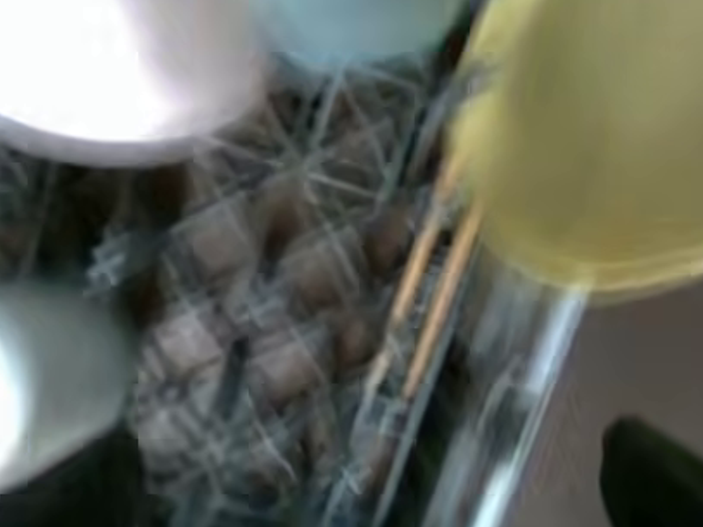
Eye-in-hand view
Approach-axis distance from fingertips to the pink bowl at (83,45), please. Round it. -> 10 centimeters
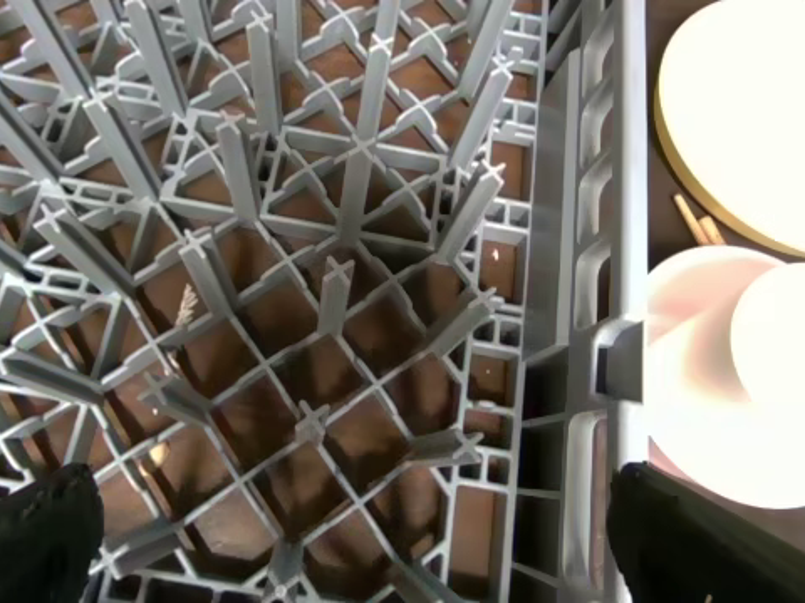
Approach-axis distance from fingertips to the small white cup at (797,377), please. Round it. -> 10 centimeters
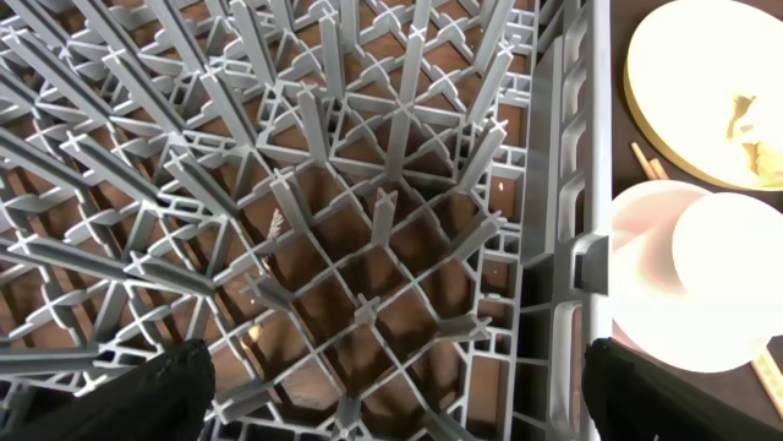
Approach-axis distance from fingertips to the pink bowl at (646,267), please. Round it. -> 12 centimeters
